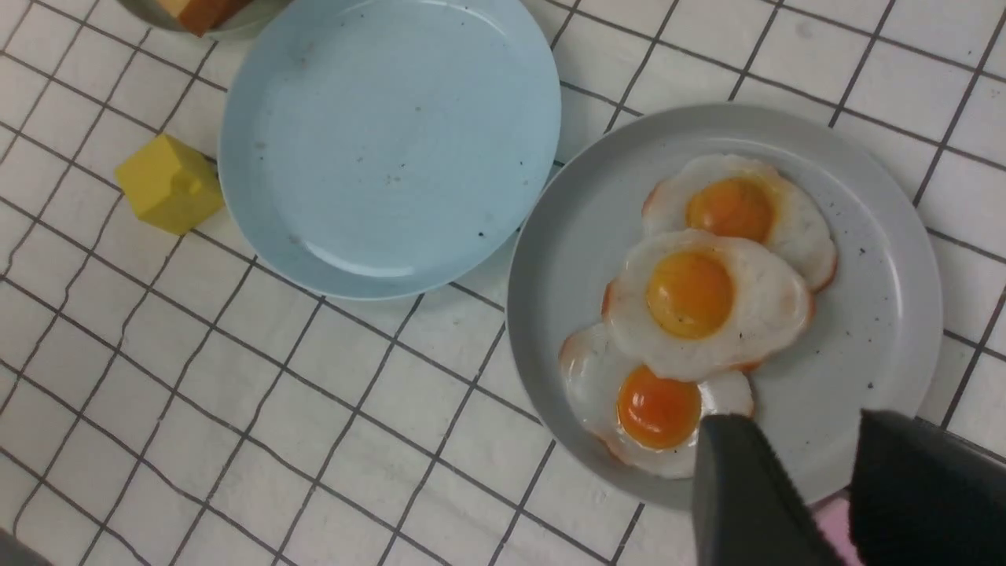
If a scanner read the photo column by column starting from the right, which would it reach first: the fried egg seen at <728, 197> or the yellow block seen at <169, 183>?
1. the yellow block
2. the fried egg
2
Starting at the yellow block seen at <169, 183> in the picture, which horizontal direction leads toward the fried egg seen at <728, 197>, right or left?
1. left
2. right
2
